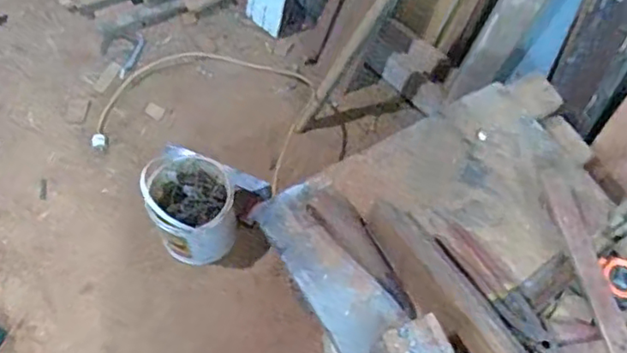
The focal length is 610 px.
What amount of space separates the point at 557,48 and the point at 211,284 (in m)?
0.93

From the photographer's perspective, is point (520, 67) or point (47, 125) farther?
point (47, 125)

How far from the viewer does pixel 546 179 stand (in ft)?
3.25

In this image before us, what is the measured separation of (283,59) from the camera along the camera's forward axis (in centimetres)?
172.7

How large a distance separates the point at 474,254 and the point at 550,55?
0.64m

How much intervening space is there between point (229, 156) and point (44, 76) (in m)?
0.57

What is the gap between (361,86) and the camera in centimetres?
166.9

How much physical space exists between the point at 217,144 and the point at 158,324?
0.49 m

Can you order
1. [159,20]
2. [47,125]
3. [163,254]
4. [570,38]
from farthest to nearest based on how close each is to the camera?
[159,20] → [47,125] → [163,254] → [570,38]

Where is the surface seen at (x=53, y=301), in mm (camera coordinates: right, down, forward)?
(-588, 282, 1389)

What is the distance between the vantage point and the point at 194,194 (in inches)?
53.15

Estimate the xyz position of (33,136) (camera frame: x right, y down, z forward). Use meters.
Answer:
(-0.735, -0.105, 1.614)

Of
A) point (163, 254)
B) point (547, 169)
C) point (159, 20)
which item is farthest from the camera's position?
point (159, 20)

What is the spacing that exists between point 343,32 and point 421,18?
0.676 ft

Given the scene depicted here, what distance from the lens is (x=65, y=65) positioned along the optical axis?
1715mm

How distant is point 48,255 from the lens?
4.719ft

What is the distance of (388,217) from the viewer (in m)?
0.83

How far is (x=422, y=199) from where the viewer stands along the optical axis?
0.99m

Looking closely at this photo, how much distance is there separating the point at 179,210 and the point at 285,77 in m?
0.54

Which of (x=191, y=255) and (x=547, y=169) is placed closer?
(x=547, y=169)

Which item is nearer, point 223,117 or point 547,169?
point 547,169

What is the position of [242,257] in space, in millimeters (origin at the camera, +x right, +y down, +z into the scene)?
(-163, 187, 1415)

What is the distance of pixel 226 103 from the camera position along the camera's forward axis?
166.8cm
